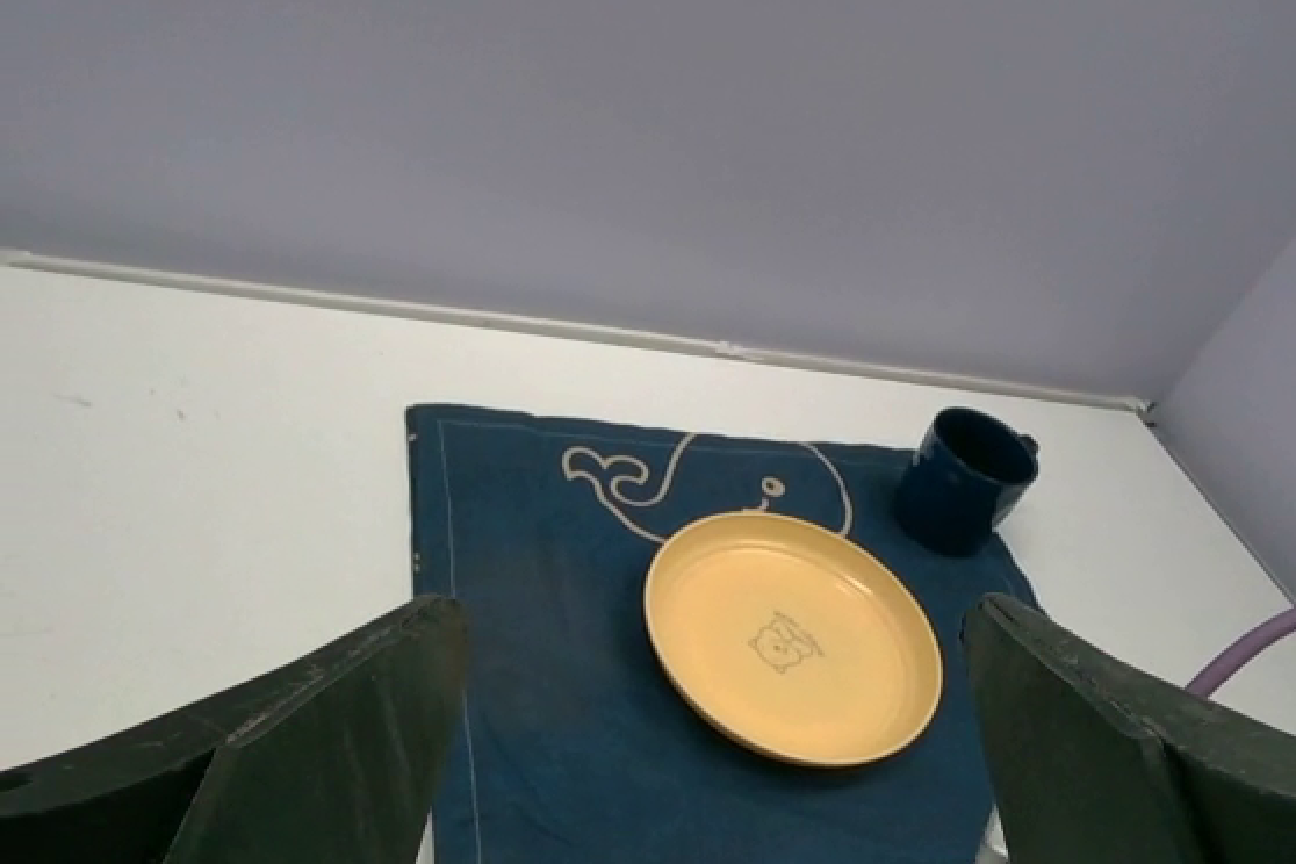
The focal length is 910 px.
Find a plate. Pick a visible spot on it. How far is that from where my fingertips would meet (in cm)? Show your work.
Where the fingertips would meet: pixel (713, 609), depth ≈ 14.9 cm
Plate: pixel (786, 635), depth ≈ 59.0 cm
Forward = object depth - fingertip depth = 59.0 - 14.9 = 44.1 cm
Right of the fingertips ≈ 2.9 cm
Down from the fingertips ≈ 6.5 cm
Straight-line distance = √(forward² + right² + down²) = √(44.1² + 2.9² + 6.5²) = 44.7 cm
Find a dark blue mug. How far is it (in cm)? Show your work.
Location: (972, 468)
Edges: (929, 546), (1000, 421)
Apparent span = √((1000 - 929)² + (546 - 421)²) = 144 px
Real span ≈ 11.5 cm
Depth = focal length × real span / apparent span = 910 × 11.5 / 144 = 72.7 cm
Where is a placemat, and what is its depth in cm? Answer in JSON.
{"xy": [591, 800], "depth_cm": 46.5}
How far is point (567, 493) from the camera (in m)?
0.62
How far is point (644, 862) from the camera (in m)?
0.45
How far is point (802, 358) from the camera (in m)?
0.86
